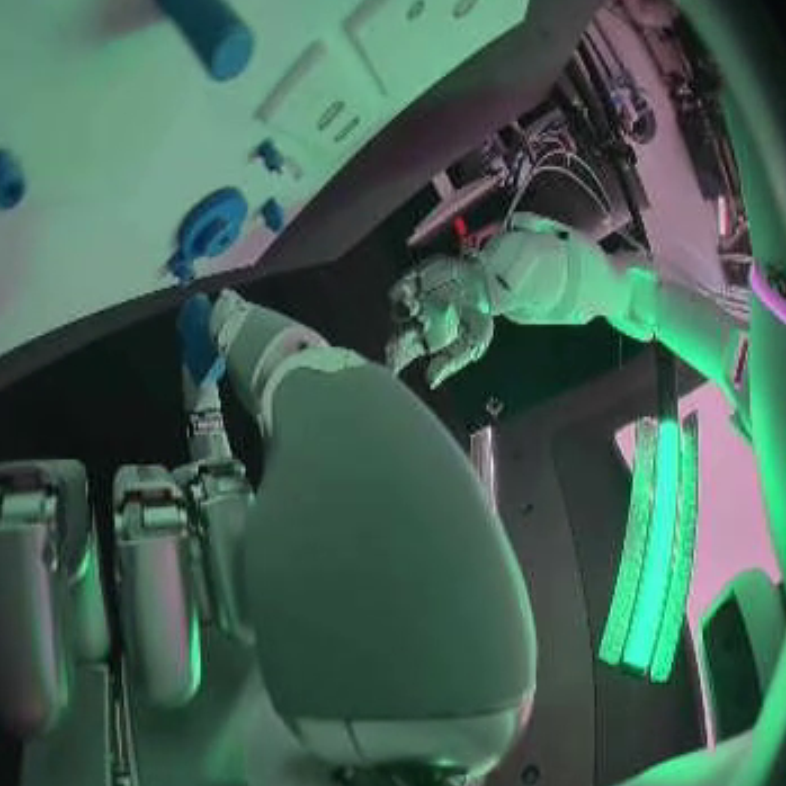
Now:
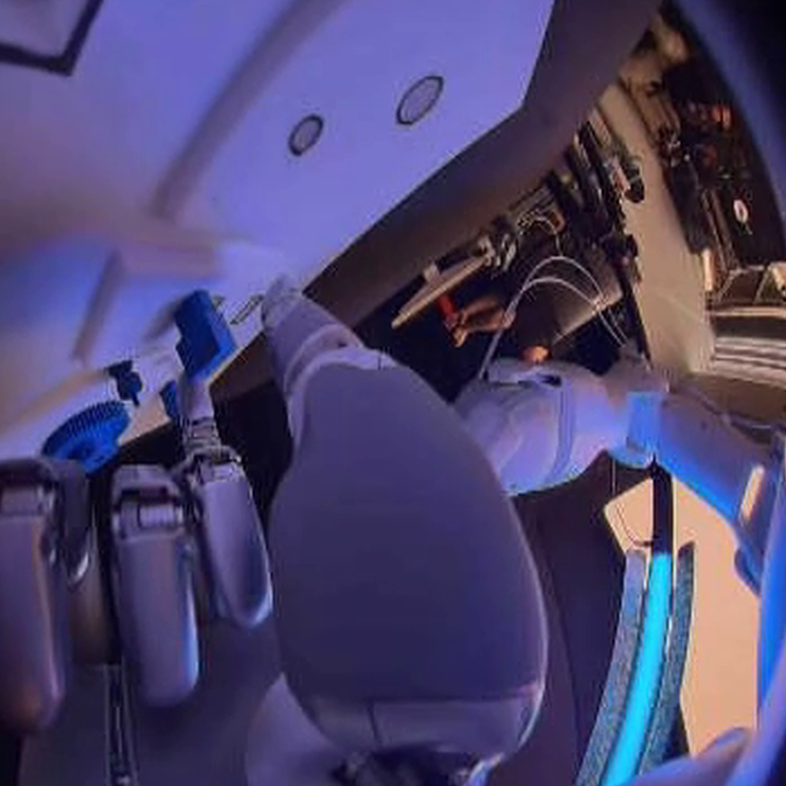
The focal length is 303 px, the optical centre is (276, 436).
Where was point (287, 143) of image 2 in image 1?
[397, 21]
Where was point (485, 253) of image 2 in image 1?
[499, 172]
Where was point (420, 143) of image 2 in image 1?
[454, 38]
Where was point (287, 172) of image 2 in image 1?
[392, 38]
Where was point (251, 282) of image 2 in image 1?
[351, 113]
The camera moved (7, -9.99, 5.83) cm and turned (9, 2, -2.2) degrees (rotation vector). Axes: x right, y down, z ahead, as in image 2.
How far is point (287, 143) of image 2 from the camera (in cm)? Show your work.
Same point in image 1: (397, 21)
Lens distortion: too large to triangulate
Depth ≈ 7.6 cm
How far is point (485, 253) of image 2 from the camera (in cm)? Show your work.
Same point in image 1: (499, 172)
Lens distortion: too large to triangulate
Depth ≈ 110.5 cm
